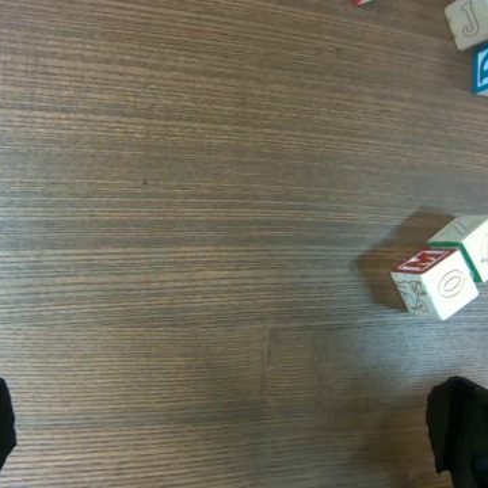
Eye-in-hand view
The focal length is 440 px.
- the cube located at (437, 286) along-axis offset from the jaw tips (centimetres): 13.8
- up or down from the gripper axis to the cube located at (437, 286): down
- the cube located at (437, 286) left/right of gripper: right
